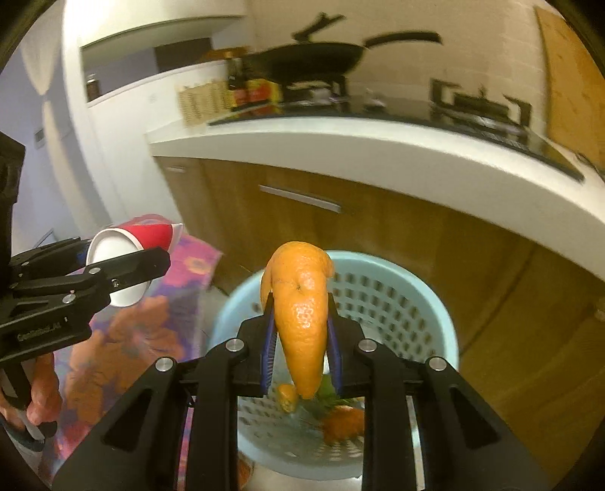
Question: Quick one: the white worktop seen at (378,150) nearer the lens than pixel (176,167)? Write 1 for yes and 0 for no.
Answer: 1

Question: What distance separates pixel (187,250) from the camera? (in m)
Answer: Depth: 0.308 metres.

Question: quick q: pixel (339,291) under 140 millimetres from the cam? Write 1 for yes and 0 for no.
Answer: 0

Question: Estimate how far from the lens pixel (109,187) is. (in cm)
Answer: It's about 58.6 centimetres away.

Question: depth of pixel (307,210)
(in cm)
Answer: It's roughly 33.6 centimetres from the lens.

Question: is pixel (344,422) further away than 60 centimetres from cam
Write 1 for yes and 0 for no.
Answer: 0

